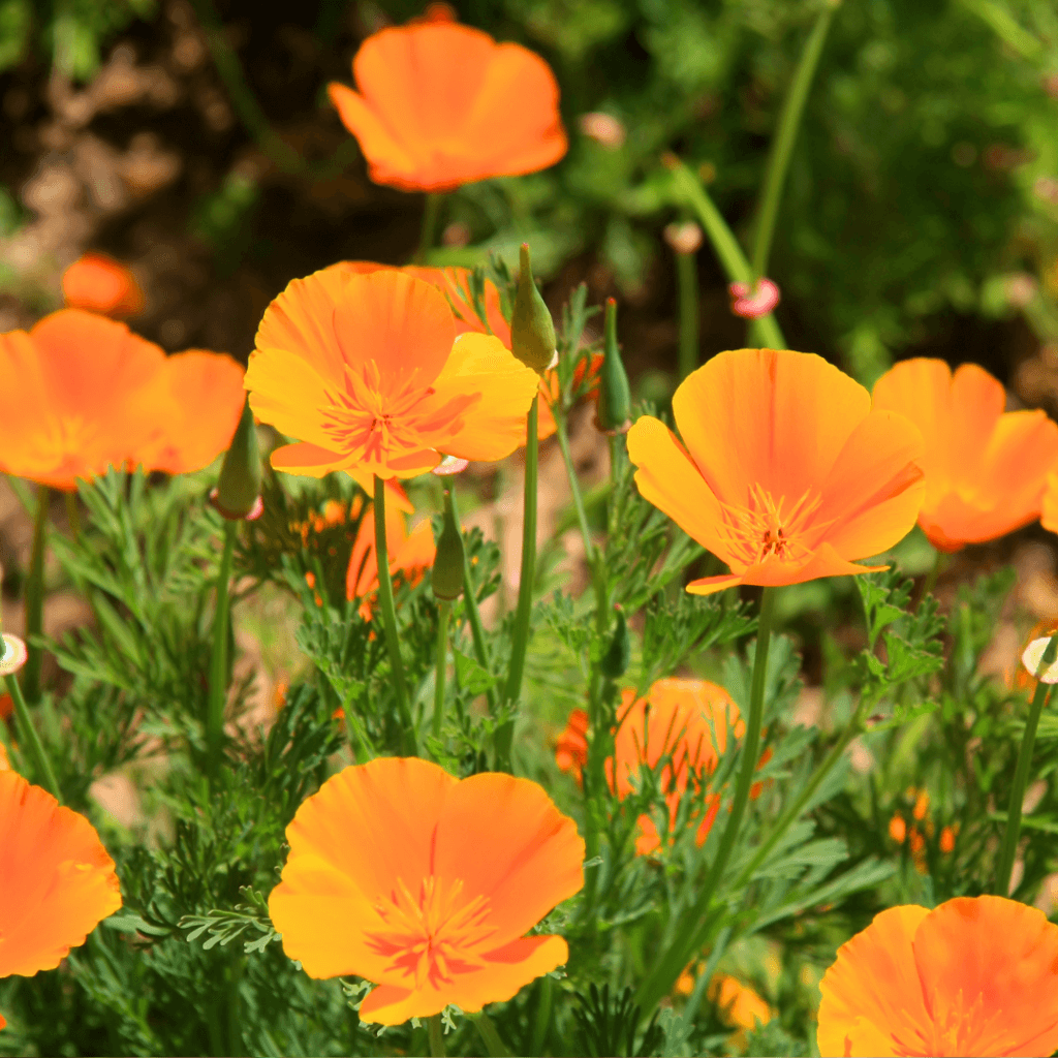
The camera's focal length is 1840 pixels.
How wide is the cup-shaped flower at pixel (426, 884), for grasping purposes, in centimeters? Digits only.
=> 5.6
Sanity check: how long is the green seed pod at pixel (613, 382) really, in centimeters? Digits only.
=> 2.8
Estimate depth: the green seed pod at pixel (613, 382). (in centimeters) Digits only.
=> 37.8
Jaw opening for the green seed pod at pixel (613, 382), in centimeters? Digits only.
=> 0.6
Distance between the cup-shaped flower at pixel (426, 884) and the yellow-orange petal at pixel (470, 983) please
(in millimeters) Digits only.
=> 25
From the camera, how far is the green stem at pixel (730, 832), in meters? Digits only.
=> 0.363
